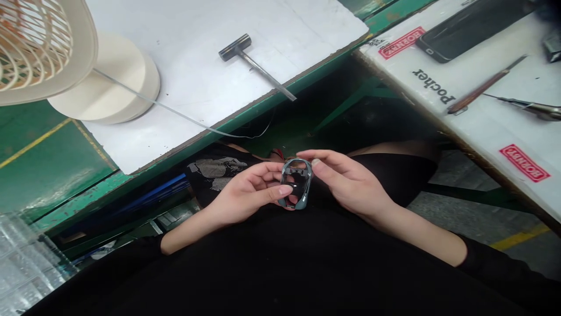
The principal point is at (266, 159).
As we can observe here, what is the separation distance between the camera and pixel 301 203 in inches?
8.12

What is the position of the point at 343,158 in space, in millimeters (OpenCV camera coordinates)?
(114, -1, 205)

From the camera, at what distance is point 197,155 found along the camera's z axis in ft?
1.51

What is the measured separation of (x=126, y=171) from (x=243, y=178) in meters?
0.27

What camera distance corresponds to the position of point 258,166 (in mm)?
222

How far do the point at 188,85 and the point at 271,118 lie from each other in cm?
45.9

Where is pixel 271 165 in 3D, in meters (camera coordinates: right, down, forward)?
(0.009, 0.013, 0.224)

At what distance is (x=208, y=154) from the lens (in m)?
0.46

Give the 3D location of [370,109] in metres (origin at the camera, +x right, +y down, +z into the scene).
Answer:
(0.739, -0.470, 0.983)

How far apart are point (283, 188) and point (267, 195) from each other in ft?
0.09

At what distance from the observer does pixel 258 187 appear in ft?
0.78

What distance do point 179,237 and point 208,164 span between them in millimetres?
267

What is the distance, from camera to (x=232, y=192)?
20.0cm

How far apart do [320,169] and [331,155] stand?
0.04 m

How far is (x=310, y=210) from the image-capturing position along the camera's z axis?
0.751 feet

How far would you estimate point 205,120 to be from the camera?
271 millimetres

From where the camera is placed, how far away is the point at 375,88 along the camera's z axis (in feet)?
1.08

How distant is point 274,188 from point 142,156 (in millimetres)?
293
